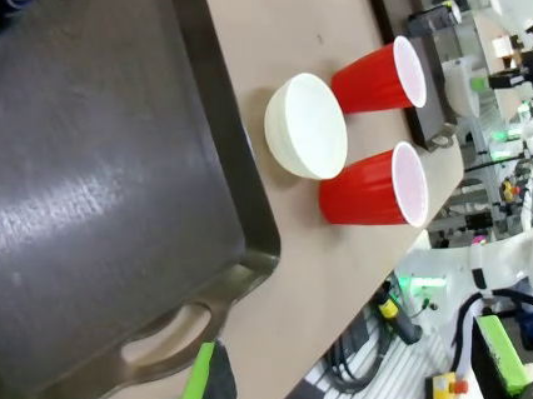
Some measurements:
- Turning the photo upside down by flipping it top to bottom, on which side would the cup appear, right or left?
- Right
- From which side should air be blown at the tray at (99, 198) to move it away from the photo's middle, right or left?
- Right
